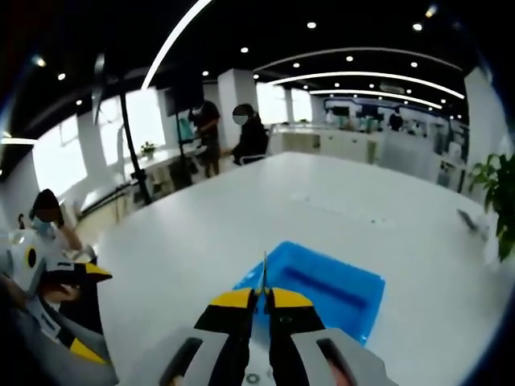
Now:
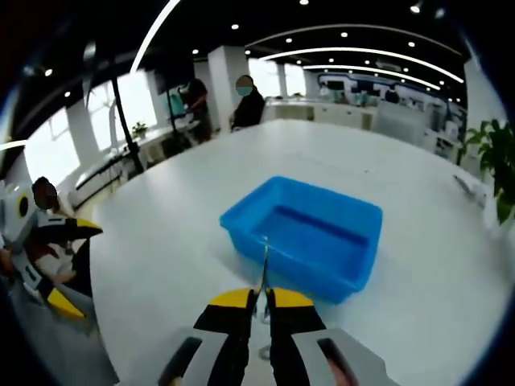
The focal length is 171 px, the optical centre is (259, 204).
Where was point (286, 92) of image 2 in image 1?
[292, 118]
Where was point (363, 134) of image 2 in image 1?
[369, 170]
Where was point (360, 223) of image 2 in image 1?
[363, 288]
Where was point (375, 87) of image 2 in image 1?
[379, 110]
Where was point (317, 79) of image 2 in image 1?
[323, 104]
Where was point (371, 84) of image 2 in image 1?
[375, 108]
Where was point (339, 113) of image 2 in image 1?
[344, 141]
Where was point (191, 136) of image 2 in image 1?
[198, 161]
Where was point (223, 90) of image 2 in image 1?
[231, 115]
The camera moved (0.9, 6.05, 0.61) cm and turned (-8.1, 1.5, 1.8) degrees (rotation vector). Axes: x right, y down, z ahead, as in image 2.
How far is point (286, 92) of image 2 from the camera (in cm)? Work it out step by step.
Match in image 1: (292, 118)
Lens distortion: too large to triangulate
Depth ~ 461.4 cm
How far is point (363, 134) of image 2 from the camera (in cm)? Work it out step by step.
Match in image 1: (369, 170)
Lens distortion: too large to triangulate
Depth ~ 65.2 cm
